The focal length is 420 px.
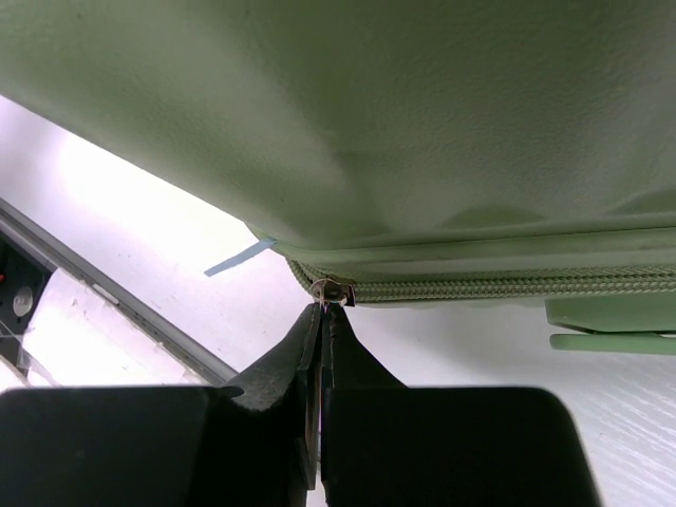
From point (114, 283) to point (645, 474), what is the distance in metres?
0.394

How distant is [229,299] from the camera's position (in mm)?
312

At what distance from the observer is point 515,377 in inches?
8.74

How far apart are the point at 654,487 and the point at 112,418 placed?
246 millimetres

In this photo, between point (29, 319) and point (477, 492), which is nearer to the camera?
point (477, 492)

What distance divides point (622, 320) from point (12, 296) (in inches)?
20.49

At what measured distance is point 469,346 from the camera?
23.5cm

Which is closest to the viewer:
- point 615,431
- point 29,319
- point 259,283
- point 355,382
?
point 355,382

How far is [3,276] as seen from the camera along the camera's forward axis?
0.430 meters

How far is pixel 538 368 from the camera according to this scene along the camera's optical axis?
218 mm

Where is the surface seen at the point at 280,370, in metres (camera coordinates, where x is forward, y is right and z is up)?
(0.087, -0.012, -0.024)

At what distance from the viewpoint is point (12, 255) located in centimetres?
43.2

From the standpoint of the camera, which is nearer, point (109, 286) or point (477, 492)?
point (477, 492)

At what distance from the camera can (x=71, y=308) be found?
0.386 m

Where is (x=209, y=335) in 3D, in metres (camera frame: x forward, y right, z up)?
(0.314, -0.098, -0.059)

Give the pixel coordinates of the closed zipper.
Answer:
(507, 283)

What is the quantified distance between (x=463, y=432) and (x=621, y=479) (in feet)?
0.743

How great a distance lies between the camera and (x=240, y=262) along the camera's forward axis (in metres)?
0.307
